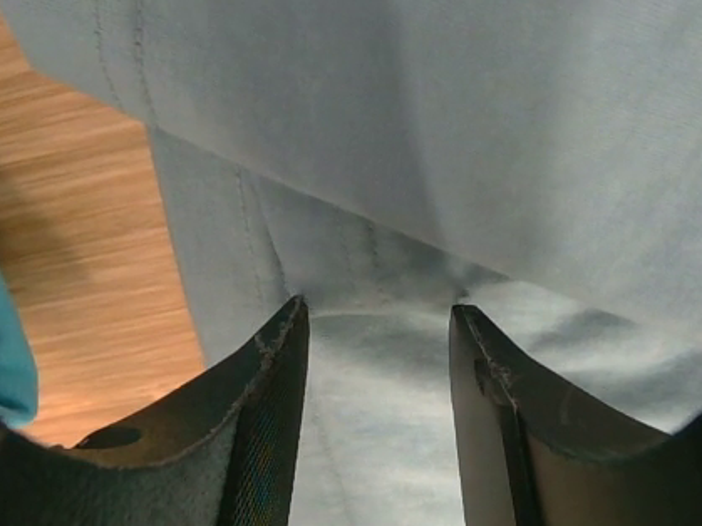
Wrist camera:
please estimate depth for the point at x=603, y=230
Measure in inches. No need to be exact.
5in

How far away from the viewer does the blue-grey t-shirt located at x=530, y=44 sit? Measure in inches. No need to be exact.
4in

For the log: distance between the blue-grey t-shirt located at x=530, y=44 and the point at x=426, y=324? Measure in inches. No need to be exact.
3in

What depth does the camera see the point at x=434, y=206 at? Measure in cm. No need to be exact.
12cm

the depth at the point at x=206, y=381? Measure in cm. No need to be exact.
10cm

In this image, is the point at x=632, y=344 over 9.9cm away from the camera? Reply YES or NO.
YES

